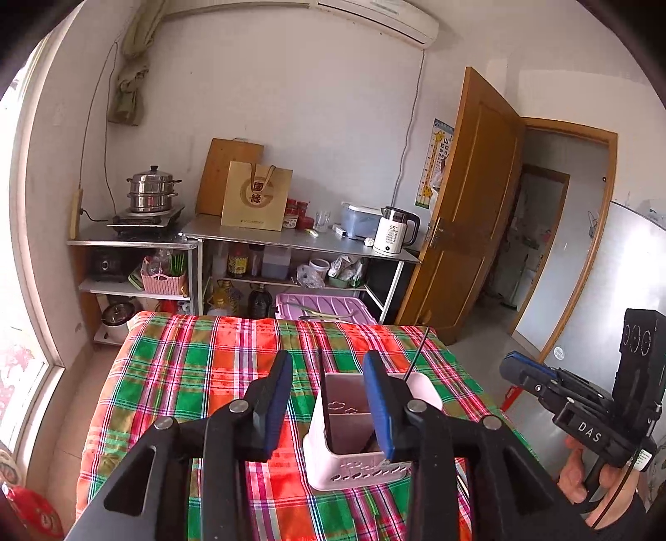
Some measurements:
**How far are pixel x=413, y=316 and pixel x=511, y=278 from each other (cm)? Leave out the unit.**
281

**Identify the one closer to the camera: pixel x=300, y=107 or pixel x=504, y=339.**
pixel x=300, y=107

**So which is further, pixel x=511, y=278 or pixel x=309, y=375?**
pixel x=511, y=278

**Which one is closer to the lens, pixel x=413, y=316 or pixel x=153, y=300, in this image?**
pixel x=153, y=300

**Guess how far pixel x=406, y=187 is from the lens. I need it in cm. Leave out the unit.**
161

**From pixel x=406, y=187, how far is pixel x=300, y=107 (cm)? Leave out the unit.**
88

